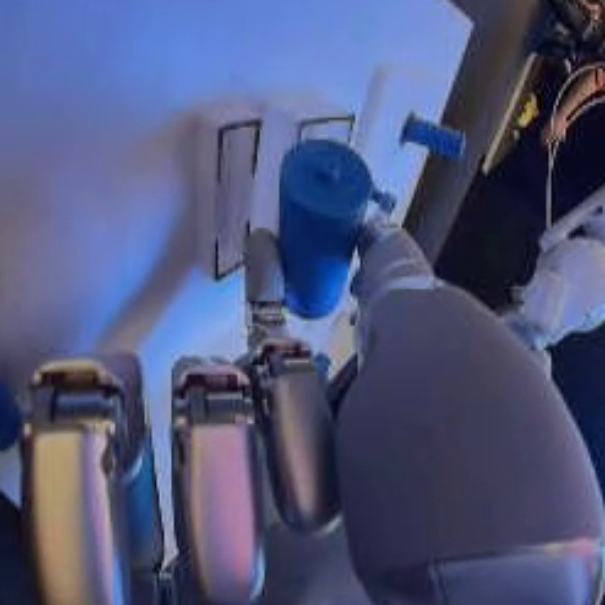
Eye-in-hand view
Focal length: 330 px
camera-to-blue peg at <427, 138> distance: 21.7 centimeters
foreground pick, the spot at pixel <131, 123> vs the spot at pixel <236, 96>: the spot at pixel <131, 123>
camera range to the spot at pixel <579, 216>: 30.8 centimeters
